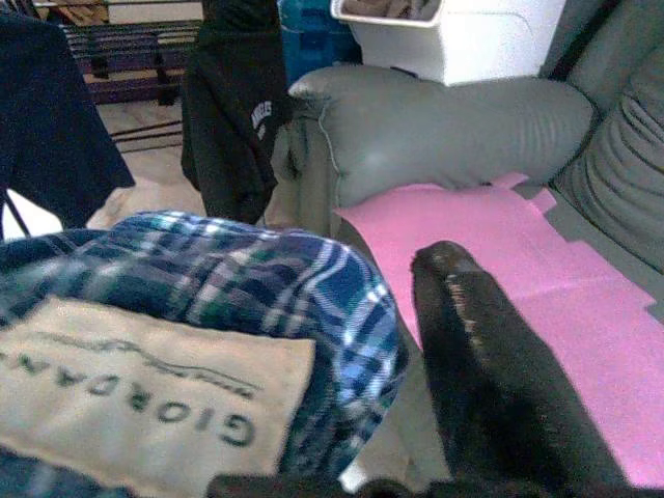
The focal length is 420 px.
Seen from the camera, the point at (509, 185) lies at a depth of 32 inches.
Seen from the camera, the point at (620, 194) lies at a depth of 30 inches.
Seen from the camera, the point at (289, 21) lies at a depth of 37 inches.
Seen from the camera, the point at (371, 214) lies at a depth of 28 inches.
